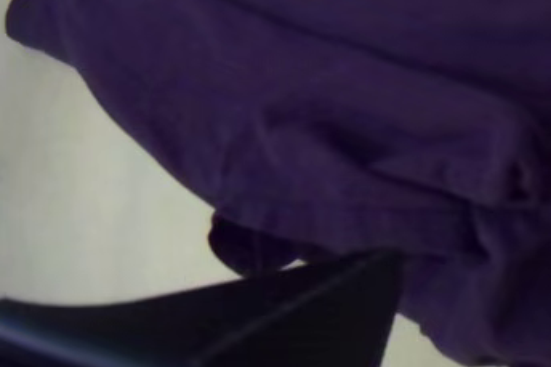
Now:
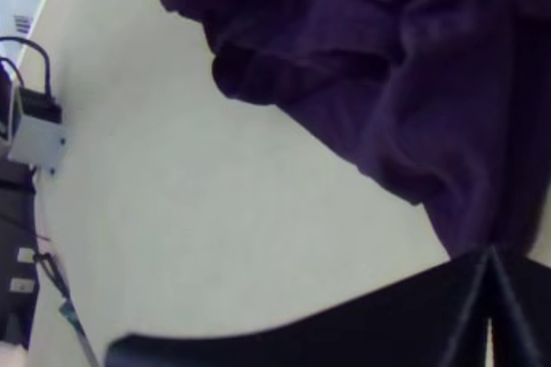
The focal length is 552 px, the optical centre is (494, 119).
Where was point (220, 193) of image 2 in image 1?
[134, 246]
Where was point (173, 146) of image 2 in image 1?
[85, 207]
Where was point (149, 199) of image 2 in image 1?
[77, 258]
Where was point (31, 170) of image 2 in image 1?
out of view
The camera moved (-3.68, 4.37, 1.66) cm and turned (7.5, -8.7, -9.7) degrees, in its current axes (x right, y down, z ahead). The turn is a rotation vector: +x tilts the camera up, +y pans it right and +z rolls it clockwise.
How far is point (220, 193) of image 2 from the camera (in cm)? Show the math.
In image 1: (134, 246)
Lens distortion: too large to triangulate
Depth by eye: about 31.8 cm
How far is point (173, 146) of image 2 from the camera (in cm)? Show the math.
In image 1: (85, 207)
Lens distortion: too large to triangulate
Depth by eye: about 35.0 cm
